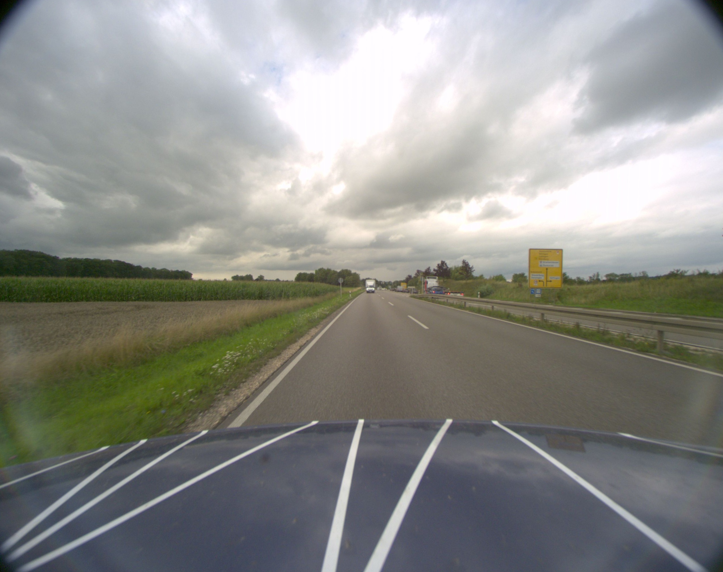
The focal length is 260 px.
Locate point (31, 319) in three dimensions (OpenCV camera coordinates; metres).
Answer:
(-14.60, 1.47, 11.54)

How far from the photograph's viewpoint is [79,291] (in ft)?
76.9

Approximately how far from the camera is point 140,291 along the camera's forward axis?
79.4 ft

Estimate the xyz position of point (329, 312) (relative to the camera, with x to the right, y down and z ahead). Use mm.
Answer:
(-1948, 1655, 16050)

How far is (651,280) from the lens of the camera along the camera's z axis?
24.0m

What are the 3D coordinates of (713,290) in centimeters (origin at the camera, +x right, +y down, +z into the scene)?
(2521, 36, 1860)

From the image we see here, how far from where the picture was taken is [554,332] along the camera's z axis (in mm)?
9036

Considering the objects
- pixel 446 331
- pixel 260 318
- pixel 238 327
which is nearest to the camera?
pixel 446 331

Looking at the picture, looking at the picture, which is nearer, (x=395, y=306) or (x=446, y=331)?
(x=446, y=331)

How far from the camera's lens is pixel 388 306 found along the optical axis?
20.7 m

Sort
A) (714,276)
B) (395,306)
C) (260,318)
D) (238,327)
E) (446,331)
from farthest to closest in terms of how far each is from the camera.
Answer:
(714,276), (395,306), (260,318), (238,327), (446,331)

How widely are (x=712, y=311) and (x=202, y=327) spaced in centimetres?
3050

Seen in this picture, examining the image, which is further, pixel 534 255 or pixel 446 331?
pixel 534 255

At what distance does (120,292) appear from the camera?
2393cm

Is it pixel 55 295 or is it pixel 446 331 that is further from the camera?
pixel 55 295

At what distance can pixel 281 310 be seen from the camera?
16.1 metres

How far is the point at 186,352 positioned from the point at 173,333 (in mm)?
835

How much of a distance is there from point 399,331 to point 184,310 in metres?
12.2

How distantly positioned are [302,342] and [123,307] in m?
17.6

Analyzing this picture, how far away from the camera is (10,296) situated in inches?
886

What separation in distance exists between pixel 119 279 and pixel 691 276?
56.1 meters

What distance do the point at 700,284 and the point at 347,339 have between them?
29.8m

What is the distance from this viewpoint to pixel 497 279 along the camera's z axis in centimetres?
5494
